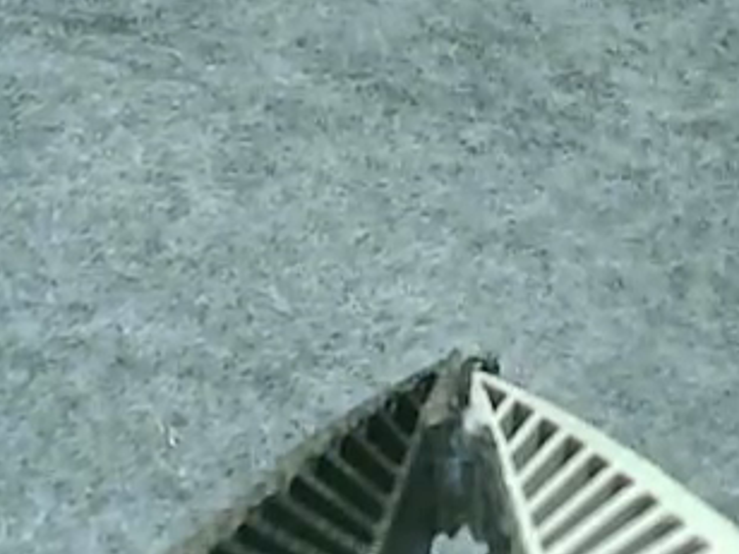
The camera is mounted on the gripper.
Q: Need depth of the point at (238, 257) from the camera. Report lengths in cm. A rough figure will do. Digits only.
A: 20
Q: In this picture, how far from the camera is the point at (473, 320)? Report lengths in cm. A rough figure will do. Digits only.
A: 19
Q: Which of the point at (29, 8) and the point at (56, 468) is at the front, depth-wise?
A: point at (56, 468)
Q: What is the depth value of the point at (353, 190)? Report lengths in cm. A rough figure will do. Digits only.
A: 20
